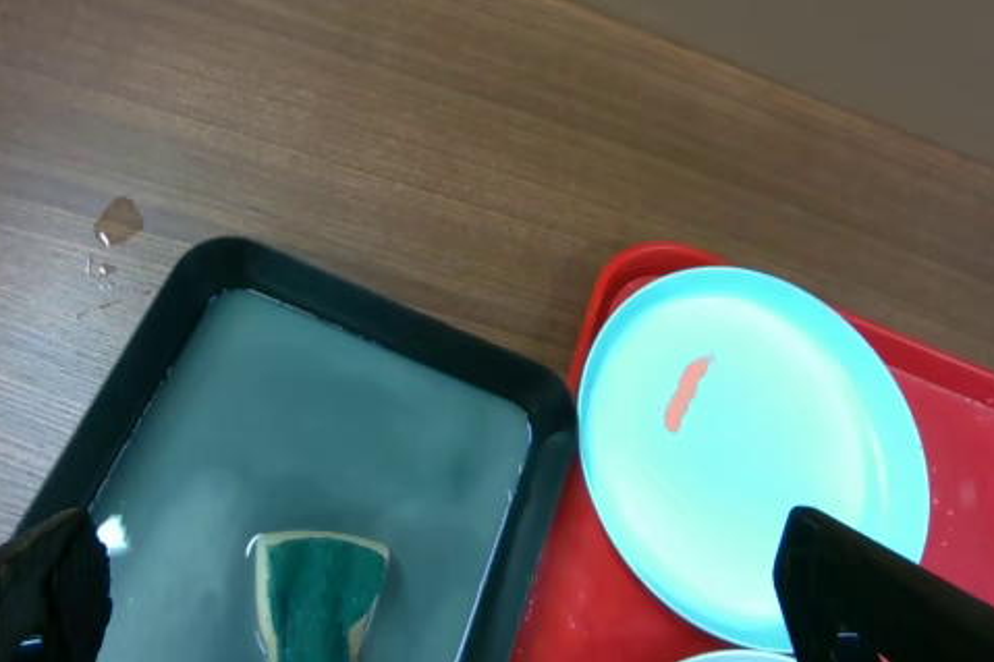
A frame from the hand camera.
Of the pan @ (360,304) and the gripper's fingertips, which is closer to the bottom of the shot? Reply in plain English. The gripper's fingertips are nearer the bottom of the shot than the pan @ (360,304).
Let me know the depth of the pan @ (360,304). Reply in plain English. The pan appears at a camera distance of 31.2 cm.
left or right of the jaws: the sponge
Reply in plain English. Relative to the gripper, the sponge is on the left.
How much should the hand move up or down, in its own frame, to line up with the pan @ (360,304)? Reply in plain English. The up/down offset of the pan @ (360,304) from the tool axis, in the tool frame, is 6.4 cm down.
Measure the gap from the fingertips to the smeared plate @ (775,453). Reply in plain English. From the fingertips, the distance to the smeared plate comes to 30.6 cm.
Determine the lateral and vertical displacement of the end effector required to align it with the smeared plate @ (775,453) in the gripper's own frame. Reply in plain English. The alignment correction needed for the smeared plate @ (775,453) in the gripper's own frame is 17.1 cm to the right and 14.7 cm down.
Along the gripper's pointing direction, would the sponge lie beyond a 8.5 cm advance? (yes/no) Yes.
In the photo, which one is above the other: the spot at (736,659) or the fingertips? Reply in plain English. In the photo, the fingertips are above the spot at (736,659).
